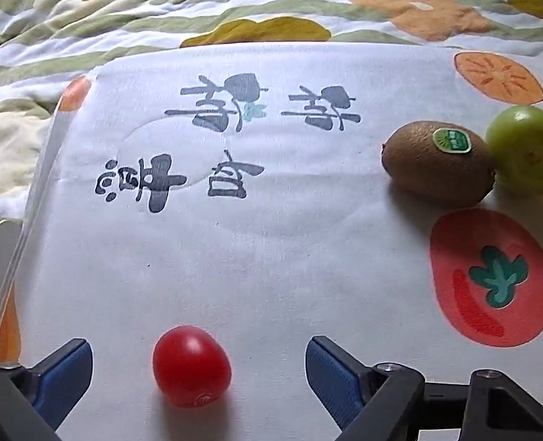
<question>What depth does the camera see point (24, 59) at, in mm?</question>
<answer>About 769 millimetres</answer>
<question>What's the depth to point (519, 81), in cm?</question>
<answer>About 34.0 centimetres</answer>
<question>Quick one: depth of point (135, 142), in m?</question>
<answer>About 0.286 metres</answer>
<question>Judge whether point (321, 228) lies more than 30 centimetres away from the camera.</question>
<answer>No</answer>
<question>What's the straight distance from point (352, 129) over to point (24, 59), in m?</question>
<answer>About 0.765 metres</answer>
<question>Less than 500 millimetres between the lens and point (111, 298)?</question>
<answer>Yes</answer>
